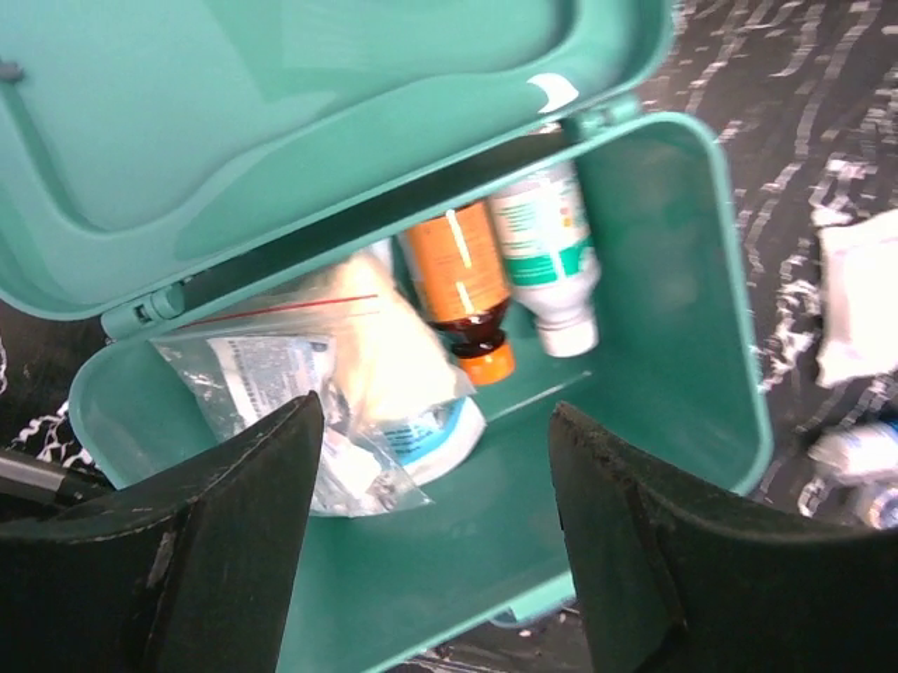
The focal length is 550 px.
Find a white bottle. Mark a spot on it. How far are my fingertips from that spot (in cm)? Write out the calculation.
Where the fingertips would meet: pixel (432, 410), depth ≈ 14.9 cm
White bottle: pixel (543, 234), depth ≈ 25.1 cm
Ahead = object depth − fingertip depth = 25.1 − 14.9 = 10.2 cm
Right of the fingertips ≈ 5.0 cm
Down from the fingertips ≈ -6.7 cm
Distance = √(ahead² + right² + down²) = √(10.2² + 5.0² + (-6.7)²) = 13.2 cm
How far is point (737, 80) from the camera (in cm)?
29.6
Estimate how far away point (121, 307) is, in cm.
14.6
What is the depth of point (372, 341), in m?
0.235
